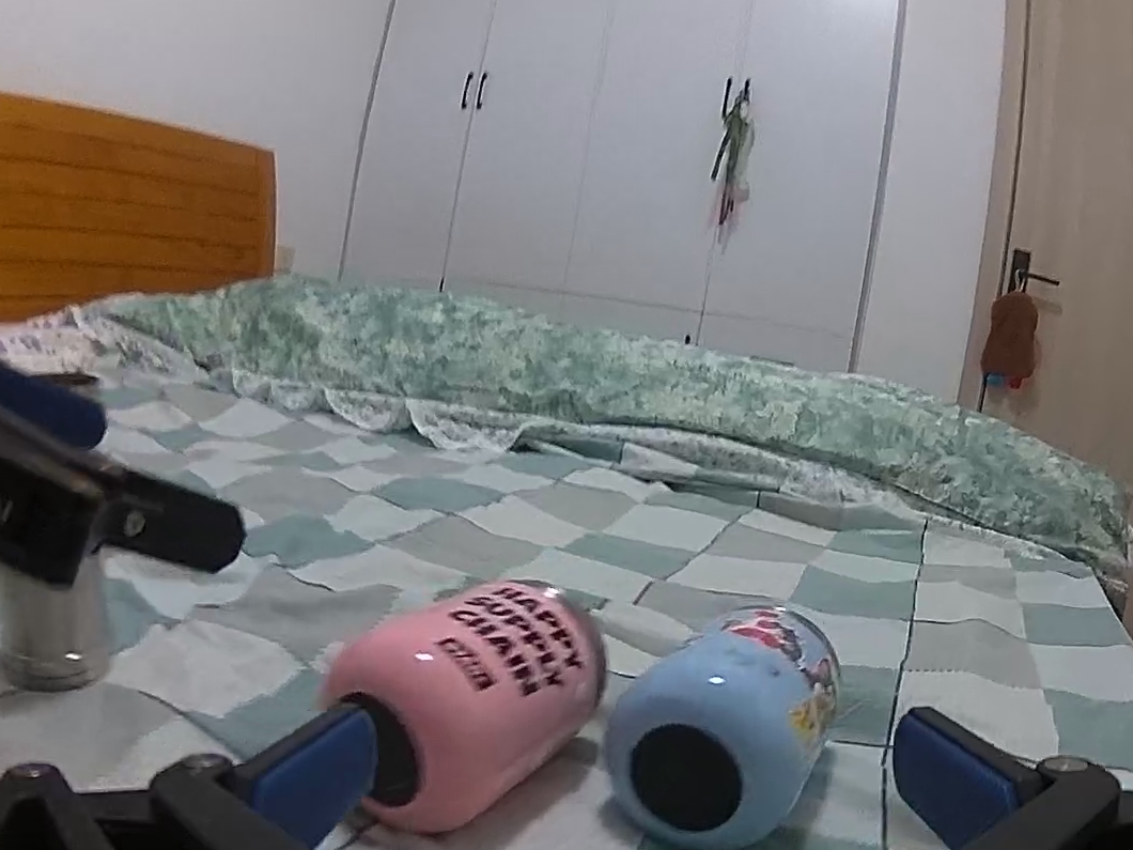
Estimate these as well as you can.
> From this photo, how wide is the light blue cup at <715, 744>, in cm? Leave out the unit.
7.3
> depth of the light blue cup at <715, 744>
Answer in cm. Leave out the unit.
27.7
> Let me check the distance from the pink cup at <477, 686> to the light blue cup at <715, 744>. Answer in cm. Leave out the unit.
8.7
